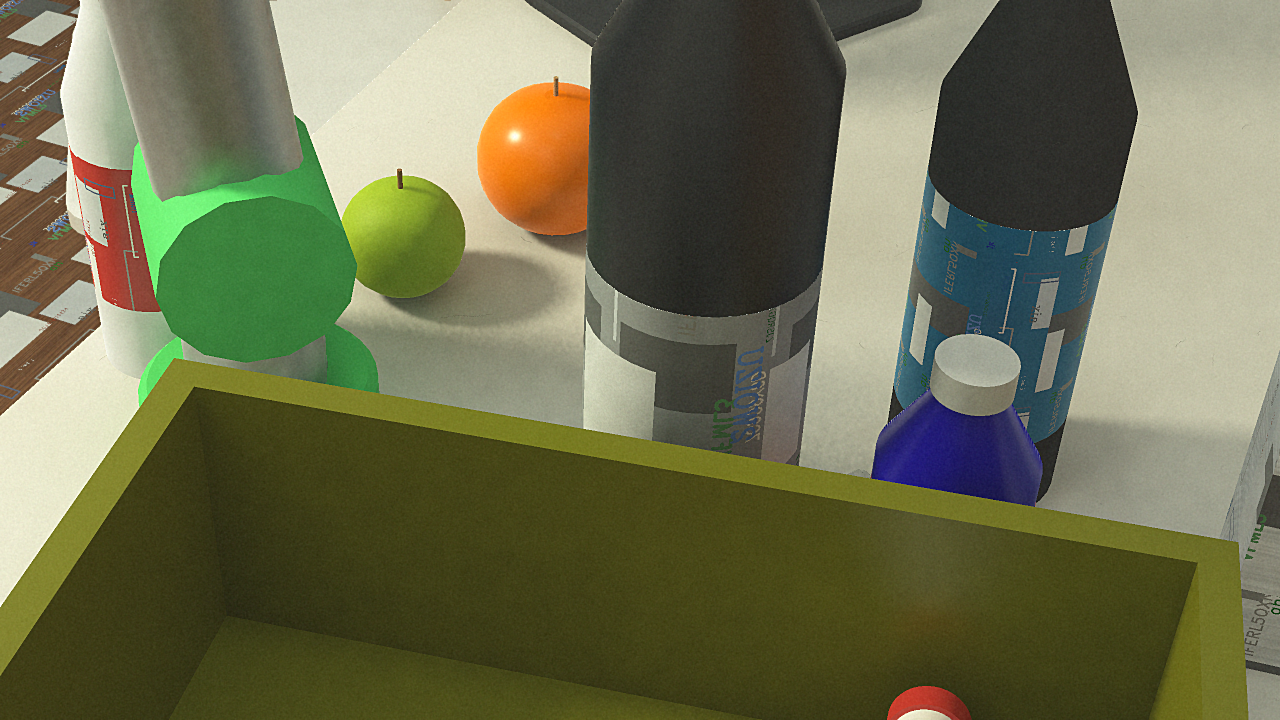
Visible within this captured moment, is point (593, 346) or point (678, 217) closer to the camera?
point (678, 217)

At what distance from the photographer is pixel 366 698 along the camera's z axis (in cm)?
69.5

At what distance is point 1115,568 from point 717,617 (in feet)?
0.47

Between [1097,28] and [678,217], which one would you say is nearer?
[678,217]

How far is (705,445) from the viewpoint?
67.7 cm

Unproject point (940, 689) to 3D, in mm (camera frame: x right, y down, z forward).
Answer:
(106, 116, 644)

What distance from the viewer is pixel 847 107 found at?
1.07m

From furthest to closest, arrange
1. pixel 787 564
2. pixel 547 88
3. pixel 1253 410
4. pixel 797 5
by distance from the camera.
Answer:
pixel 547 88
pixel 1253 410
pixel 787 564
pixel 797 5

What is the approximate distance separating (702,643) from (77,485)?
0.29m

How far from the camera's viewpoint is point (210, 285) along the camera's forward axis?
0.71 meters

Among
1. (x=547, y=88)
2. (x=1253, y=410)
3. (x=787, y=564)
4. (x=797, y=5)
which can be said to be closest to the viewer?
(x=797, y=5)

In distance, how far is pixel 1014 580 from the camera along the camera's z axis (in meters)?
0.62

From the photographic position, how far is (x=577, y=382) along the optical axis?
0.86 meters

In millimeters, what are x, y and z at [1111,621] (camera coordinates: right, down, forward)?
(162, 90, 626)

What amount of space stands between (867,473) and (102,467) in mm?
332

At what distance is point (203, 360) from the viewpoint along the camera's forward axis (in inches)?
29.93

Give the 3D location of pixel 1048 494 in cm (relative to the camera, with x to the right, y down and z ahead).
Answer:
(18.1, 5.9, 80.7)

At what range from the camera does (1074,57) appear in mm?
671

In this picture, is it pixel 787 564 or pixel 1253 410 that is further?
pixel 1253 410

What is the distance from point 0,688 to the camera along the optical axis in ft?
1.79

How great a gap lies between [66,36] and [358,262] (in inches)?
87.15

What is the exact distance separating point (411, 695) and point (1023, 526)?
0.797 feet

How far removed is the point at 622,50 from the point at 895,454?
0.17 meters
